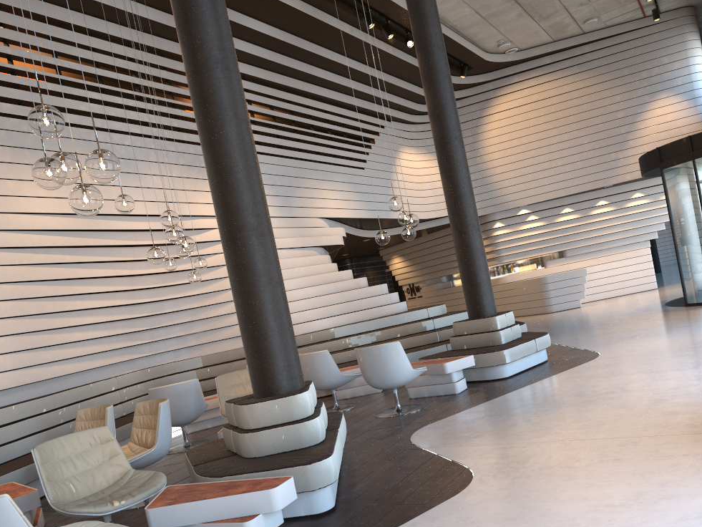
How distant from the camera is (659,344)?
24.9ft

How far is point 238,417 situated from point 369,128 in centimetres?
1082

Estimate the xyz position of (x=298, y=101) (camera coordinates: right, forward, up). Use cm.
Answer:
(-98, 1199, 297)

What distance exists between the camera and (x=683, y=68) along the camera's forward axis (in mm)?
14595

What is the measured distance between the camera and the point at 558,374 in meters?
6.87

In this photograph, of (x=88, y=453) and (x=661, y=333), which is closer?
(x=88, y=453)

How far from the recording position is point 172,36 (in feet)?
30.3

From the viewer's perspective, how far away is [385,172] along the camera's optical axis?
14380mm

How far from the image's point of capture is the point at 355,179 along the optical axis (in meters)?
13.1

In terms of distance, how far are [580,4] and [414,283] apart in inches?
354

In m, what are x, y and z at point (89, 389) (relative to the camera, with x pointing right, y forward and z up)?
(-3.18, 7.53, -1.52)

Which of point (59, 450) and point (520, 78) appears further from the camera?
point (520, 78)

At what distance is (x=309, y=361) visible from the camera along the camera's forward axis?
7.33 metres

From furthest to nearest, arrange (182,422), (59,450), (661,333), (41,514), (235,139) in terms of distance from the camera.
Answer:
(661,333)
(182,422)
(41,514)
(235,139)
(59,450)

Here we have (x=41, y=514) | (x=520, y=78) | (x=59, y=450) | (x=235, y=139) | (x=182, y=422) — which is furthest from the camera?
(x=520, y=78)

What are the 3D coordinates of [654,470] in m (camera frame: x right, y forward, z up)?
(1.67, 3.39, -1.13)

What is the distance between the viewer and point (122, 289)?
808cm

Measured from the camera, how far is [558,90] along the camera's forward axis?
15390 millimetres

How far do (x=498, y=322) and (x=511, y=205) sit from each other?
27.8ft

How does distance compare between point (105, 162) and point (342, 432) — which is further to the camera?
point (342, 432)

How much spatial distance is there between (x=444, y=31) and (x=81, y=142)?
7.70m

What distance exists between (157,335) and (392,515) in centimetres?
616

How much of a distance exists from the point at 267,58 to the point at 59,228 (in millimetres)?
4992
